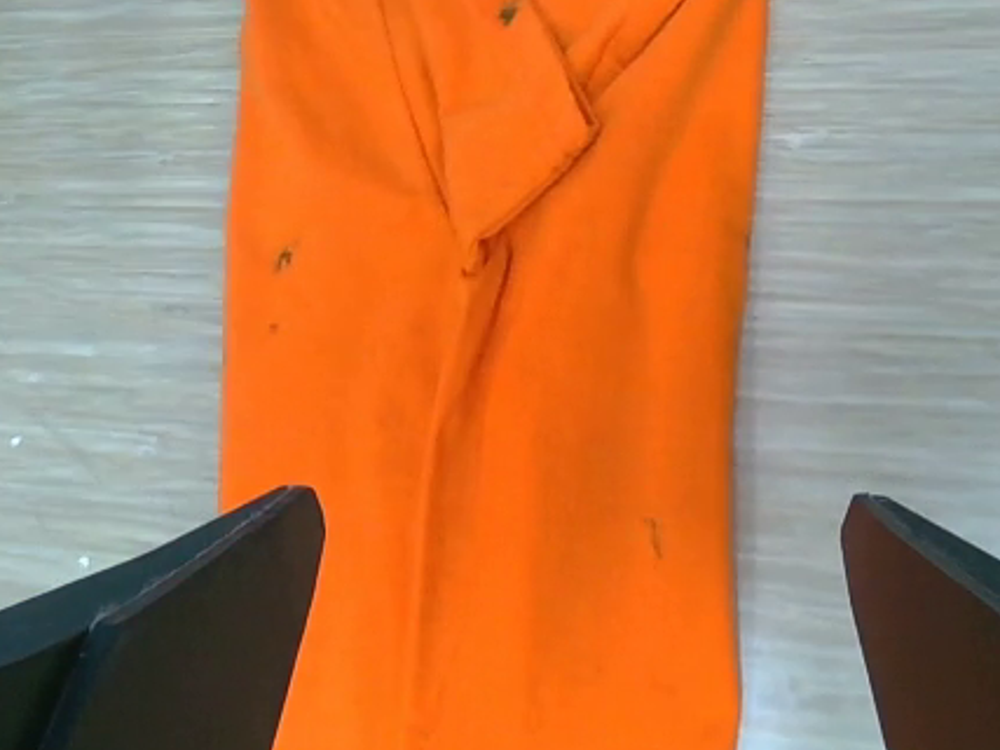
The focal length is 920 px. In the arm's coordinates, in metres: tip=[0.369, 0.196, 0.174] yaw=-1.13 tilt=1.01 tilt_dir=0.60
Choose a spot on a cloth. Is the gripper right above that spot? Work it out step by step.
Cloth: at (492, 434)
Where the gripper would land: (699, 517)
Gap right in the image ≈ -0.070 m
Gap up in the image ≈ 0.027 m
Image right, in the arm's axes = (cos(yaw), sin(yaw)) = (cos(-1.13), sin(-1.13)) = (0.427, -0.904)
Image up, in the arm's axes = (-sin(yaw), cos(yaw)) = (0.904, 0.427)
Move = gap right × image right + gap up × image up = -0.070 × (0.427, -0.904) + 0.027 × (0.904, 0.427) = (-0.005, 0.075) m
Goal = tip + move = (0.369, 0.196) + (-0.005, 0.075) = (0.364, 0.271) m
Distance to move = √((-0.005)² + 0.075²) = 0.075 m
Lined up (within 0.02 m)? 0.075 ≥ 0.02, so no
